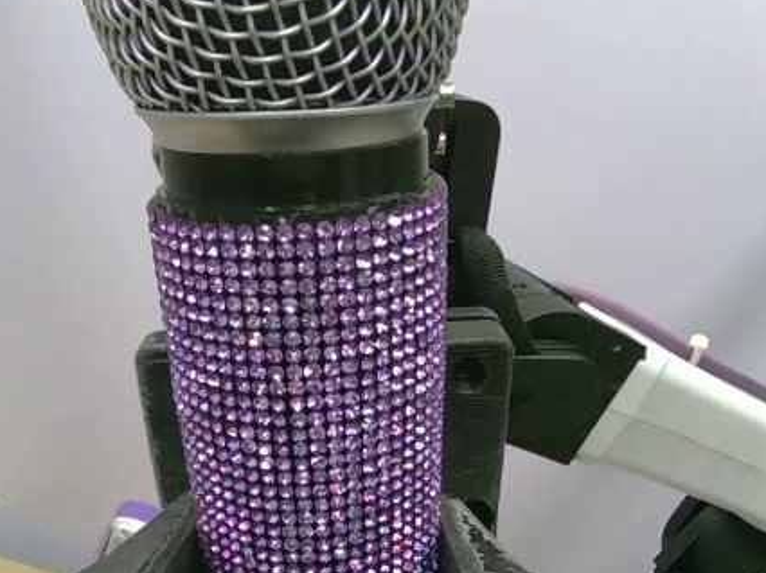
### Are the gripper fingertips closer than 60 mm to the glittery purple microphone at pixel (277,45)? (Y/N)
N

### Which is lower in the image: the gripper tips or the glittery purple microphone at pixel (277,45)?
the gripper tips

